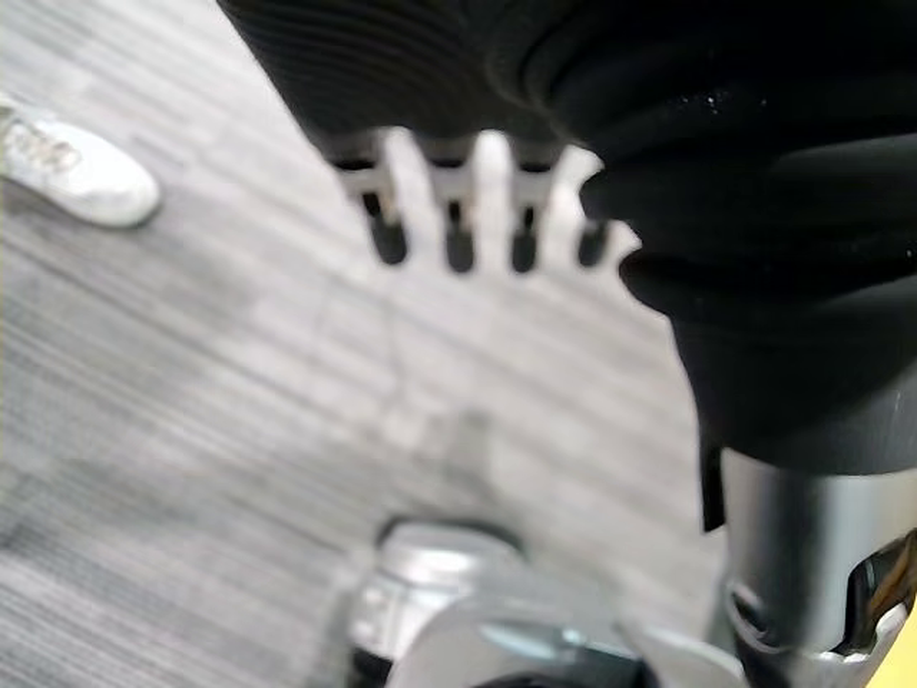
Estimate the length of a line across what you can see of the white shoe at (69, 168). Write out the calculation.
Physical size ~ 10.7 cm
Endpoints: (53, 202), (88, 132)
Size in pixels = sqrt((88 - 53)**2 + (202 - 132)**2) = 78 px
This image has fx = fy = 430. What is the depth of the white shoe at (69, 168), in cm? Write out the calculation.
Distance from the camera = focal length * physical size / size in pixels = 430 * 10.7 / 78 = 59.0 cm
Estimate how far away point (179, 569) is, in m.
0.479
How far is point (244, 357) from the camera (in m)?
0.552
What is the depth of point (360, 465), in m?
0.547
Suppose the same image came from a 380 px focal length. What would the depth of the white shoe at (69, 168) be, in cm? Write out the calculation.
Distance from the camera = focal length * physical size / size in pixels = 380 * 10.7 / 78 = 52.1 cm
